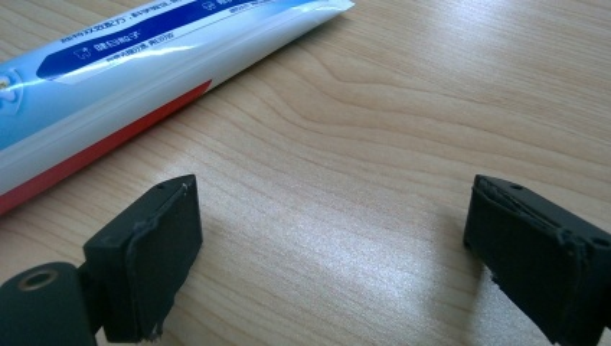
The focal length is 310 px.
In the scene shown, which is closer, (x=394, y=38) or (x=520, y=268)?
(x=520, y=268)

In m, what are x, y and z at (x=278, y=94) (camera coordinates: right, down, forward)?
(-0.011, -0.032, 0.130)

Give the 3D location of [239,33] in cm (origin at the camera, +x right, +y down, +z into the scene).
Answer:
(-2.5, -5.3, 12.0)

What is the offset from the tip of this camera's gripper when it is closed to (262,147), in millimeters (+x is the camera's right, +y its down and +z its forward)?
(-25, -16, 6)

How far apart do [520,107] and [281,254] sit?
4.39 inches

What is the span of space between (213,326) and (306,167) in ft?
0.192

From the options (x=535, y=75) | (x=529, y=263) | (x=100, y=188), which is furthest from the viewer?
(x=535, y=75)

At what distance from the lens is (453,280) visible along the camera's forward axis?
9.6cm

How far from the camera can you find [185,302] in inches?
3.67

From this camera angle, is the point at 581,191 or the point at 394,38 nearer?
the point at 581,191

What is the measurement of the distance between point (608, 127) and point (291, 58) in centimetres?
13.0

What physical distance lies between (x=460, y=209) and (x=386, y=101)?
0.167 ft

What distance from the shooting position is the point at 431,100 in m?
0.128

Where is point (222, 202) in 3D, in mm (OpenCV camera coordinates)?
(-28, 10, 108)

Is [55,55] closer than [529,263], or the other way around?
[529,263]

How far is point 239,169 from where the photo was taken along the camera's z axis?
0.114 metres

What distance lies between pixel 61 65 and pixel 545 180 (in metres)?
0.165

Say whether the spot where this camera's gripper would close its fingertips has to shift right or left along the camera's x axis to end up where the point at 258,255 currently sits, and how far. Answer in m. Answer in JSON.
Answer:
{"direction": "left", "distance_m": 0.024}

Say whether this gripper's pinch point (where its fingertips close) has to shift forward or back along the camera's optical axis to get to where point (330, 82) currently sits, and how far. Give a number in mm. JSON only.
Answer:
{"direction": "forward", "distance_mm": 21}

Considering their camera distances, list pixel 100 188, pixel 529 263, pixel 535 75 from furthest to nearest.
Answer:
1. pixel 535 75
2. pixel 100 188
3. pixel 529 263

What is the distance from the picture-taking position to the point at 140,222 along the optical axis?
0.062 meters

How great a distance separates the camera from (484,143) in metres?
0.118

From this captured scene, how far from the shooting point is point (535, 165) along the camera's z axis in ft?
0.373

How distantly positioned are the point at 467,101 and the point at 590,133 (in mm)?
46

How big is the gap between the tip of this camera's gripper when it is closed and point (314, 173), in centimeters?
0.8

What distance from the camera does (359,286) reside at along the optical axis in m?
0.095

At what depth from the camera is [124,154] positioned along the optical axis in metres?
0.117
